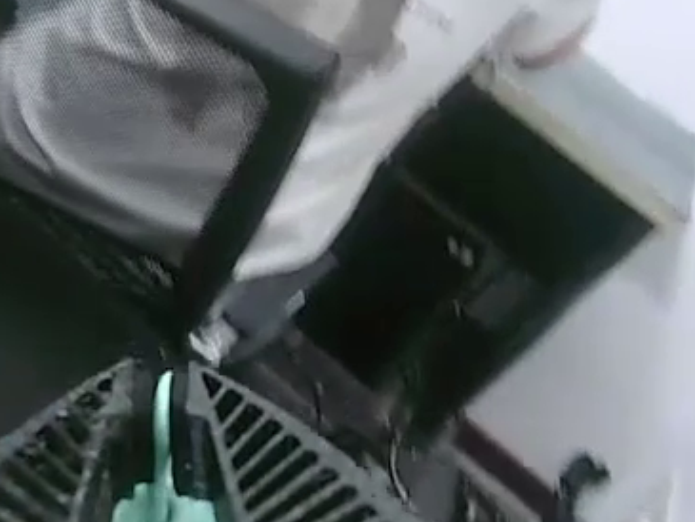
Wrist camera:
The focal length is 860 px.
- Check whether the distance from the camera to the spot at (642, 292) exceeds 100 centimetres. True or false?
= true
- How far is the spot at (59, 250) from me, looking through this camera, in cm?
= 51
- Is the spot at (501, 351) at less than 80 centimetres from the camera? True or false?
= false
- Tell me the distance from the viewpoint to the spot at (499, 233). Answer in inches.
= 58
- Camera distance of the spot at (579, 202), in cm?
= 139
